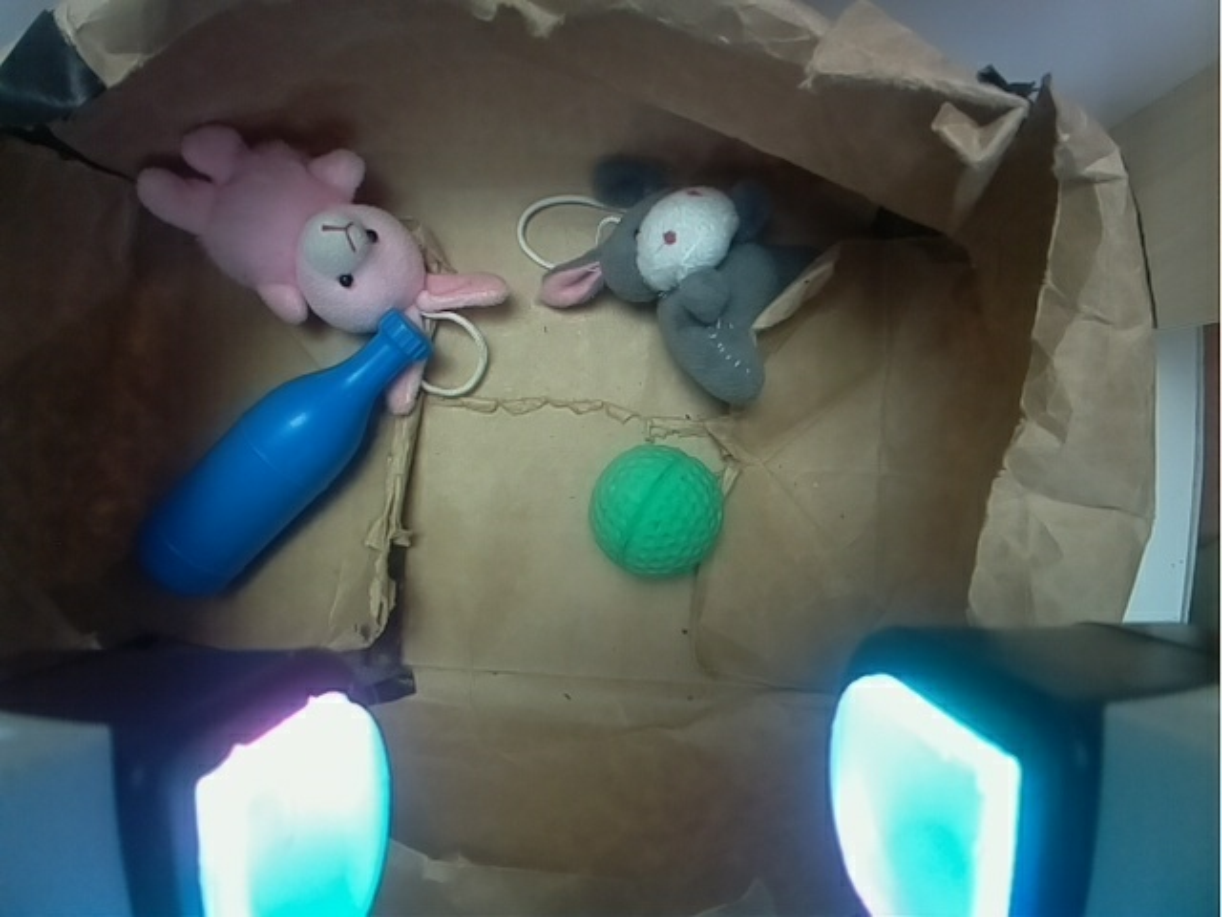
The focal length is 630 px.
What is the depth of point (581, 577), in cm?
20.4
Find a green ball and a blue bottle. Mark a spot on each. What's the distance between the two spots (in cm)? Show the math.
Green ball: pixel (655, 505), depth ~ 17.5 cm
Blue bottle: pixel (184, 533), depth ~ 17.7 cm
Offset in the image plane ~ 13.5 cm
Depth offset = 17.7 - 17.5 = 0.2 cm
Straight-line distance = sqrt(offset in the image plane**2 + depth offset**2) = sqrt(13.5**2 + 0.2**2) = 13.5 cm
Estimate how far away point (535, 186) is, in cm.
19.2
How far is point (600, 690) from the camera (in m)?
0.20
